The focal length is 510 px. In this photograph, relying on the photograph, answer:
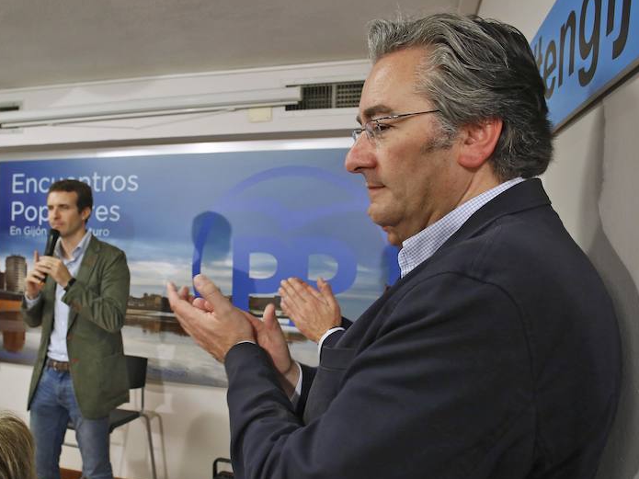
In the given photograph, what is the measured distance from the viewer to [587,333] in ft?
1.91

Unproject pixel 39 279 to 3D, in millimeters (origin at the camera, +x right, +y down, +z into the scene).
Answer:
(-1343, 195, 2404)

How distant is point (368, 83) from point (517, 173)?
0.88 feet

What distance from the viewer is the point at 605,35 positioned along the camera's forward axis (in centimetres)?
76

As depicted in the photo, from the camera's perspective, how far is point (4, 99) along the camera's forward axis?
377 cm

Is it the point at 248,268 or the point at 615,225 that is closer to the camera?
the point at 615,225

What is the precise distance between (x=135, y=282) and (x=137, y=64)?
4.76ft

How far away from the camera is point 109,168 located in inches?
143

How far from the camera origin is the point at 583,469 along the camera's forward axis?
1.98ft

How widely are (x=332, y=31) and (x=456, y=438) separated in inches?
103

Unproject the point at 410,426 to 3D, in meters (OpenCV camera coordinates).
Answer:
(0.10, 0.20, 0.54)

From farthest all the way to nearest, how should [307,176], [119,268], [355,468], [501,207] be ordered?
[307,176], [119,268], [501,207], [355,468]

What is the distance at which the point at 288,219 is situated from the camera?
131 inches

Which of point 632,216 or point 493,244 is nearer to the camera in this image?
point 493,244

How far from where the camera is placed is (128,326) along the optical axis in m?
3.51

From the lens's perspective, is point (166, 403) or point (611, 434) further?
point (166, 403)

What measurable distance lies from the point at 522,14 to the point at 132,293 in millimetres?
2974

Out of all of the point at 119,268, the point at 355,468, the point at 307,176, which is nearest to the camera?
the point at 355,468

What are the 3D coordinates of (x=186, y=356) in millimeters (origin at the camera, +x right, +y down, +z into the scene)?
(-906, 793, 3413)

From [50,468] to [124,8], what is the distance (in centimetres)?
229

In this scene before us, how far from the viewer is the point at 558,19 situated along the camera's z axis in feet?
3.34

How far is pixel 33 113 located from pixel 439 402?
3834mm

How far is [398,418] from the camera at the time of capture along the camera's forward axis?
1.77ft
